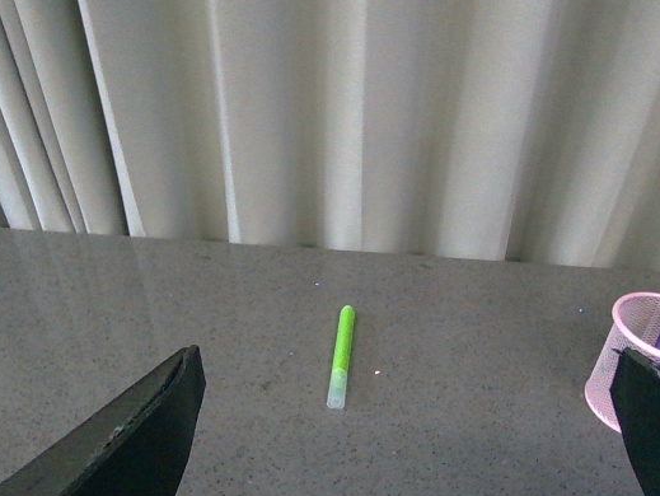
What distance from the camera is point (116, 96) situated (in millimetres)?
582

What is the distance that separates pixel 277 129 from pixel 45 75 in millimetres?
258

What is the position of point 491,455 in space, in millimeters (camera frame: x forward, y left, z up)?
(398, -131, -168)

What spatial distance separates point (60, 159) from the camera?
64.3 cm

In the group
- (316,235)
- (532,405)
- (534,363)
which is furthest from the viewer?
(316,235)

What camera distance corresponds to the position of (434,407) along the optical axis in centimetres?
44.2

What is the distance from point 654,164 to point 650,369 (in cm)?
64.6

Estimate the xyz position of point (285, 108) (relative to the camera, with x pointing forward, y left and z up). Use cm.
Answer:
(60.9, 5.2, 16.5)

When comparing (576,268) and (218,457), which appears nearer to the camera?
(218,457)

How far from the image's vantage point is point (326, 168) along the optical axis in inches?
25.35

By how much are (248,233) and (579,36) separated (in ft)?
1.51

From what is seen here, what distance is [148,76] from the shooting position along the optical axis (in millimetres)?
593

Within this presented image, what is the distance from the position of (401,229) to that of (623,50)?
322mm

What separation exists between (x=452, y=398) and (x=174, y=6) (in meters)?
0.50

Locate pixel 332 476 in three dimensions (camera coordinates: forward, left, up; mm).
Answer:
(381, -2, -174)

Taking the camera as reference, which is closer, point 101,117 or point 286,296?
point 286,296

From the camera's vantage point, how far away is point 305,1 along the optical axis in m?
0.55

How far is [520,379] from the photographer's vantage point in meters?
0.47

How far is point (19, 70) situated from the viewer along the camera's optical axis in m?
0.58

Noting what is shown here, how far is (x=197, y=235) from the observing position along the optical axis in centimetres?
73.2

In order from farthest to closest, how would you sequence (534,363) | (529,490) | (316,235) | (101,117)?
1. (316,235)
2. (101,117)
3. (534,363)
4. (529,490)

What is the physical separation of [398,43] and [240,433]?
415 mm

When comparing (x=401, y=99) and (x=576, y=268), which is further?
(x=576, y=268)
